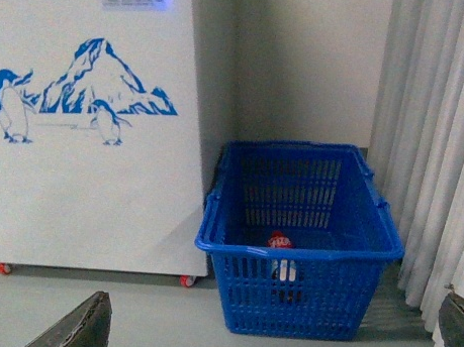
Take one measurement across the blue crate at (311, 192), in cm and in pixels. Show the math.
True size ≈ 33.6 cm
Opposite edges: (199, 234), (401, 245)
Size in pixels = √((401 - 199)² + (245 - 234)²) = 202 px
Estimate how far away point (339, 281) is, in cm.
72.3
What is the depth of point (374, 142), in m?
0.968
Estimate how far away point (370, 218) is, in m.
0.777
